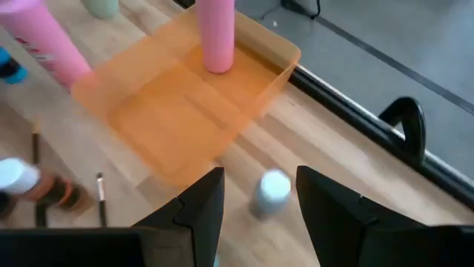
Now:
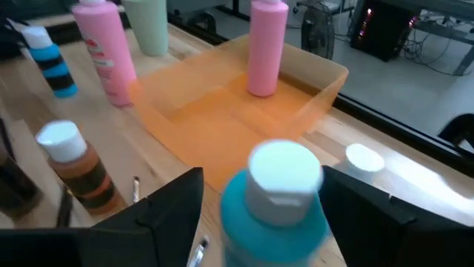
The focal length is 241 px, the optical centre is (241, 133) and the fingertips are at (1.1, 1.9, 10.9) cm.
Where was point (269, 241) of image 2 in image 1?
out of view
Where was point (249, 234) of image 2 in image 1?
out of view
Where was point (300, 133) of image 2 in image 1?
[252, 117]
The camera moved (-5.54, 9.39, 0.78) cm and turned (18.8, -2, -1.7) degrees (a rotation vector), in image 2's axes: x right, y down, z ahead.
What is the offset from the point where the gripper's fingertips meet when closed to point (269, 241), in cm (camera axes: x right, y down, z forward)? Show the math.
Match in image 1: out of view, so can't triangulate
Depth by eye ≈ 9.2 cm
Right of the camera = (x − centre x) × depth / focal length = (269 − 241) × 9.2 / 241 = 1.1 cm
Down from the camera = (y − centre y) × depth / focal length = (241 − 133) × 9.2 / 241 = 4.1 cm
From the fingertips = (right, down, depth) − fingertips = (1.1, 4.1, 9.2) − (1.1, 1.9, 10.9) = (0.0, 2.2, -1.7) cm
Between the fingers? maybe
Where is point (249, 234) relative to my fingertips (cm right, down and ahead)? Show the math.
Match in image 1: out of view, so can't triangulate
Depth by eye ≈ 9.4 cm
Right of the camera = (x − centre x) × depth / focal length = (249 − 241) × 9.4 / 241 = 0.3 cm
Down from the camera = (y − centre y) × depth / focal length = (234 − 133) × 9.4 / 241 = 3.9 cm
From the fingertips = (right, down, depth) − fingertips = (0.3, 3.9, 9.4) − (1.1, 1.9, 10.9) = (-0.8, 2.0, -1.5) cm
Between the fingers? maybe
